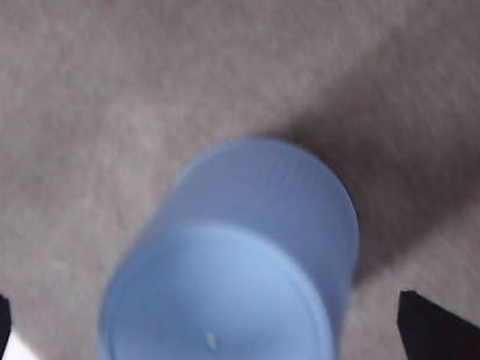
The cupholder seen at (224, 326) sits 0.8 centimeters from the gripper's fingertips.
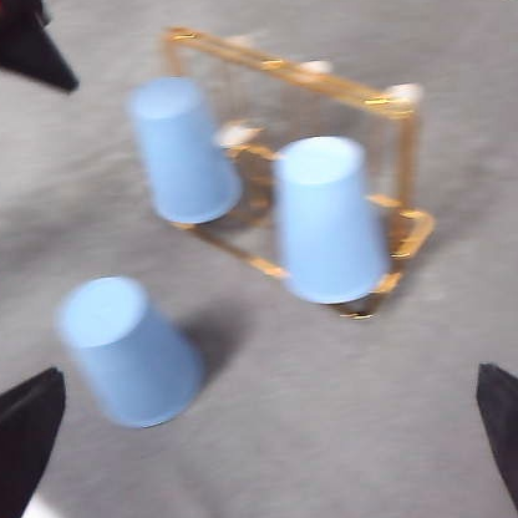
The cupholder seen at (397, 108) sits 29.3 centimeters from the gripper's fingertips.
